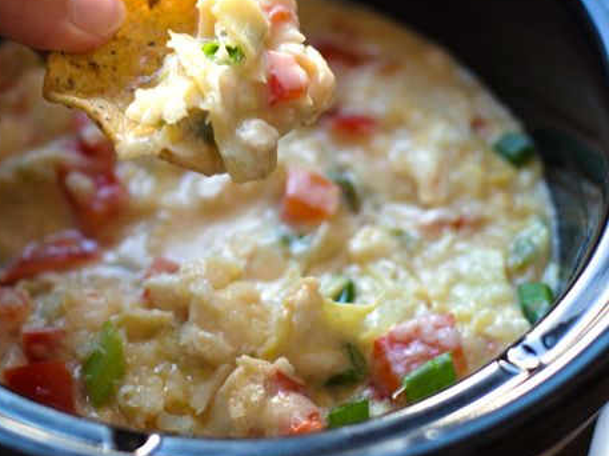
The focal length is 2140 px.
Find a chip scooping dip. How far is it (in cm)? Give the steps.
Position in the image: (196, 62)
Edges: (52, 54), (329, 104)
Size in pixels = √((329 - 52)² + (104 - 54)²) = 281 px
Real size ≈ 5.6 cm
Depth = focal length · real size / size in pixels = 2140 · 5.6 / 281 = 42.6 cm
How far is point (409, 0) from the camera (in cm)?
54.4
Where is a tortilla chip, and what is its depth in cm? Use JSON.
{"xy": [136, 40], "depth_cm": 44.4}
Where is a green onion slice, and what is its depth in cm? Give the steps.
Position in the image: (104, 364)
Edges: (96, 404), (111, 322)
Size in pixels = √((111 - 96)² + (404 - 322)²) = 83 px
Real size ≈ 1.8 cm
Depth = focal length · real size / size in pixels = 2140 · 1.8 / 83 = 46.4 cm
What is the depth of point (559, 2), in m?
0.473
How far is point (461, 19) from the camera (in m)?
0.532
